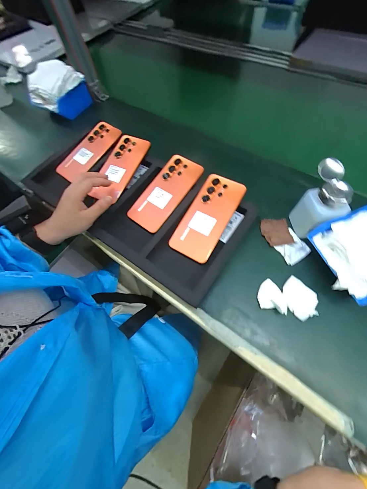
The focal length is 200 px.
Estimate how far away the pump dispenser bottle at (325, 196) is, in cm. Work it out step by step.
Opposite edges: (341, 162), (297, 237)
True size across the line of sight ≈ 13.9 cm
Size in the image = sqrt((341 - 297)^2 + (237 - 162)^2) = 87 px
Distance = focal length * true size / size in the image = 200 * 13.9 / 87 = 32.0 cm
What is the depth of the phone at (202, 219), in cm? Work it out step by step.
Opposite edges: (228, 178), (184, 255)
True size across the line of sight ≈ 16.5 cm
Size in the image = sqrt((228 - 184)^2 + (255 - 178)^2) = 89 px
Distance = focal length * true size / size in the image = 200 * 16.5 / 89 = 37.1 cm
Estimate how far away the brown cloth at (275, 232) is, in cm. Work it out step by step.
Opposite edges: (261, 220), (294, 241)
True size across the line of sight ≈ 7.4 cm
Size in the image = sqrt((294 - 261)^2 + (241 - 220)^2) = 39 px
Distance = focal length * true size / size in the image = 200 * 7.4 / 39 = 37.9 cm
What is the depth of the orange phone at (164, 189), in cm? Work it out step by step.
Opposite edges: (191, 161), (140, 226)
True size across the line of sight ≈ 16.9 cm
Size in the image = sqrt((191 - 140)^2 + (226 - 161)^2) = 83 px
Distance = focal length * true size / size in the image = 200 * 16.9 / 83 = 40.7 cm
